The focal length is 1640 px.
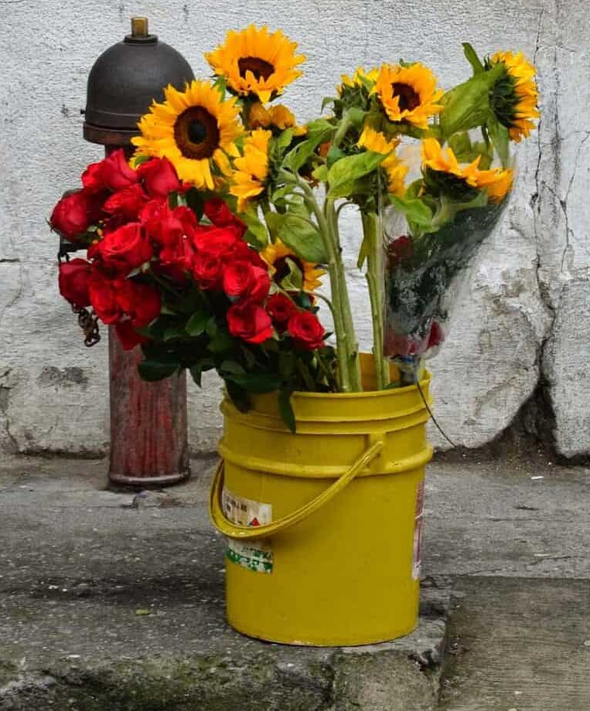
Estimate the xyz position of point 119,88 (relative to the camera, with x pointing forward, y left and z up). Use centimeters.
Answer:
(417, 45, 68)

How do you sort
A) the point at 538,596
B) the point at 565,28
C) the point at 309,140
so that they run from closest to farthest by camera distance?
the point at 309,140
the point at 538,596
the point at 565,28

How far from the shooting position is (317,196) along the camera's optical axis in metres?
4.45

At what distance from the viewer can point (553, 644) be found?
150 inches

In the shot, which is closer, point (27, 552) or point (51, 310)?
point (27, 552)

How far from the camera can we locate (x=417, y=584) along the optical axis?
3694 mm

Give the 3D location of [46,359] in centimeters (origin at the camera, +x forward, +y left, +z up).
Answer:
(505, 77, -1)

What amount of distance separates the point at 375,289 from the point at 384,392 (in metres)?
0.22

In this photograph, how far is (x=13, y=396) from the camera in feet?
16.7

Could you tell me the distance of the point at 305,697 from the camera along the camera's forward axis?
3.48 meters

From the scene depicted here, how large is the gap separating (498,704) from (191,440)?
1822mm

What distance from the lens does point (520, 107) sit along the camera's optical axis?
3.40m

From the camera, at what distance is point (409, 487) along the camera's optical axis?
3.59 metres

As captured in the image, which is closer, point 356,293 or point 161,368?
point 161,368

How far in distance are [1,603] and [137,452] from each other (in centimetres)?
100

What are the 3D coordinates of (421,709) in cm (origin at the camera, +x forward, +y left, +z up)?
(350, -27, -76)

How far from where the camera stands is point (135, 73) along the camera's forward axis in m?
4.17

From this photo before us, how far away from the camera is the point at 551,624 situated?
12.8 feet

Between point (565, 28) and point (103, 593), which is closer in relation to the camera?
point (103, 593)

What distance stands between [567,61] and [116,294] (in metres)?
2.09

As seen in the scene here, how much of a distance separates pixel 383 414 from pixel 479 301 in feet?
5.17

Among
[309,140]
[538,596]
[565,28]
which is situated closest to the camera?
[309,140]

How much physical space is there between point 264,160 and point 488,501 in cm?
181
